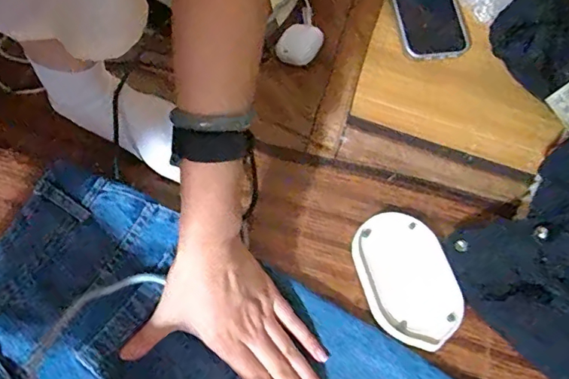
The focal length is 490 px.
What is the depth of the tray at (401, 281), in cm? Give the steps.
Edge pixels: (377, 213), (437, 350)
Actual span ≈ 14.4 cm
Span in pixels = √((437 - 377)² + (350 - 213)²) = 150 px
Depth = focal length · actual span / span in pixels = 490 · 14.4 / 150 = 47.0 cm
